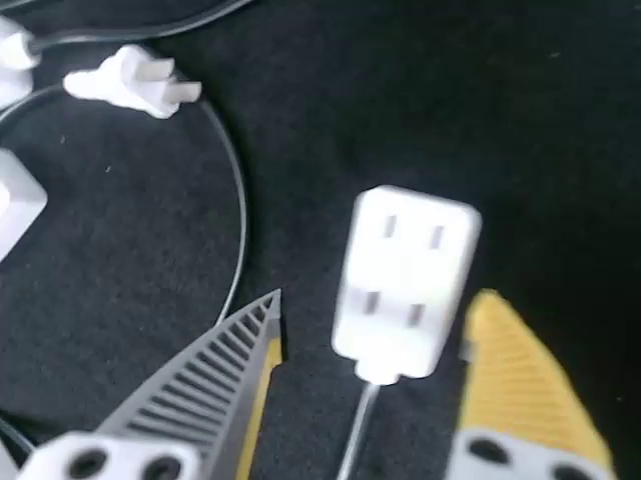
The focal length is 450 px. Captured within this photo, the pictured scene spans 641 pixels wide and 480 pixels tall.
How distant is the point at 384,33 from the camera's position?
14.6cm

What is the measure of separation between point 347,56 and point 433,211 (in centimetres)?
6.1

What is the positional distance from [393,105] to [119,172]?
0.10m

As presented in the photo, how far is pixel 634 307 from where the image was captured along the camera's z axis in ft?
0.43

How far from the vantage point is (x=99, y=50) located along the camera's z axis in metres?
0.17

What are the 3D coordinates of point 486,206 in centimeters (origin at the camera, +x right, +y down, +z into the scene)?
(5.4, -0.8, 14.0)

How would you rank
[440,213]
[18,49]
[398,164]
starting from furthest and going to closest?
[18,49] → [398,164] → [440,213]

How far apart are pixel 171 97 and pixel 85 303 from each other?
0.293ft

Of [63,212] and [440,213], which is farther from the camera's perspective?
[63,212]

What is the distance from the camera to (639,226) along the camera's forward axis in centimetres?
12.9

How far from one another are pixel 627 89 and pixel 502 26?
0.129ft

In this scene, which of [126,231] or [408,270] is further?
[126,231]

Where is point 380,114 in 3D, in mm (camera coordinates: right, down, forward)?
(23, -39, 147)

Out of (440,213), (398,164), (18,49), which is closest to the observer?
(440,213)

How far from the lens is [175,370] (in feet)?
0.31

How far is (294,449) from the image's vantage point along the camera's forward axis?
0.528ft

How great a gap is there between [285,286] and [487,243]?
0.07m

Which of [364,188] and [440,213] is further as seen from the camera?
[364,188]

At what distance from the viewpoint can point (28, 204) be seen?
176mm

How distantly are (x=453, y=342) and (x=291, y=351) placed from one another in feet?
0.18

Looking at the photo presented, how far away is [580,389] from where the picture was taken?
13.5 centimetres

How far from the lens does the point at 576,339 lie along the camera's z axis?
13.5 centimetres

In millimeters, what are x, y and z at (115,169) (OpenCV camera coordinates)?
(-74, -25, 176)
